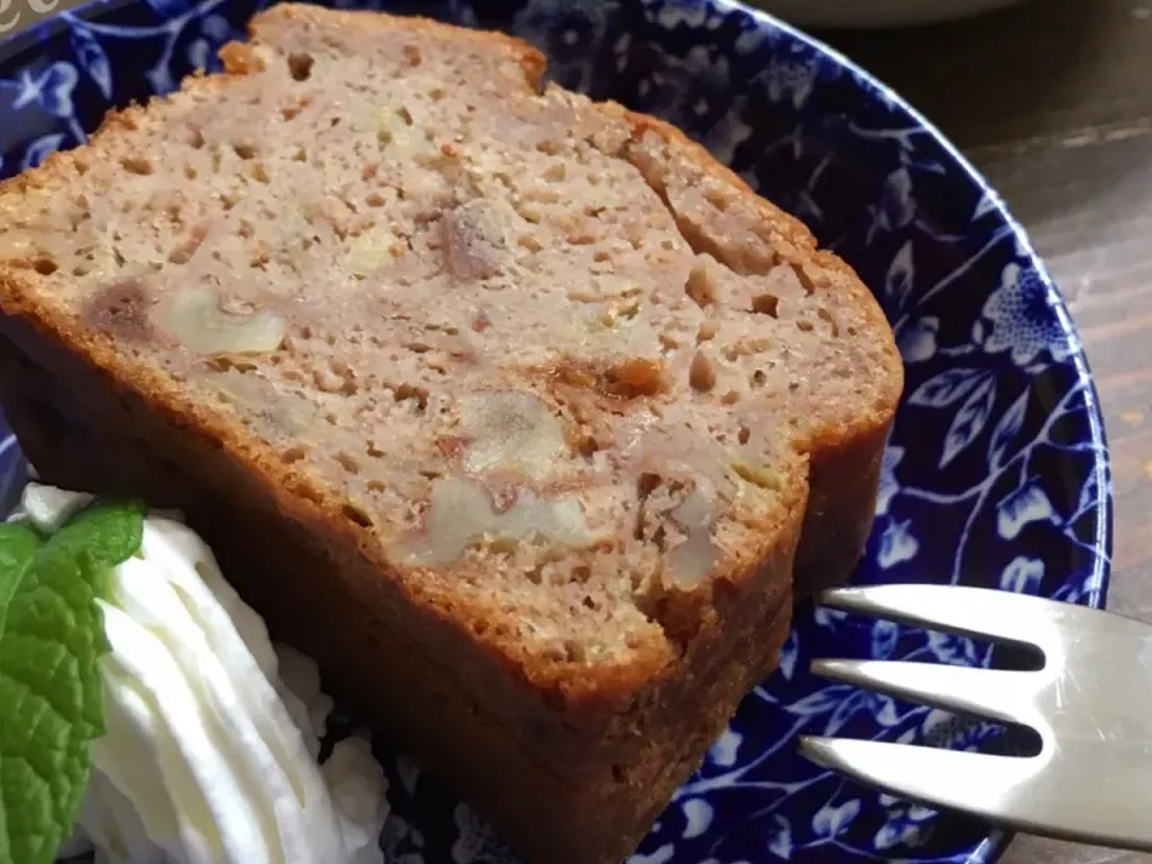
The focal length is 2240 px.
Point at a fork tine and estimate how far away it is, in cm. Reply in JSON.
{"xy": [955, 611], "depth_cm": 20.0}
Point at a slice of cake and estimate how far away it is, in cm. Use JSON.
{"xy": [448, 399], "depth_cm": 20.6}
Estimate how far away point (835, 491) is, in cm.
21.1
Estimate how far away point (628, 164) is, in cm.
23.0
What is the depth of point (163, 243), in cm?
21.7
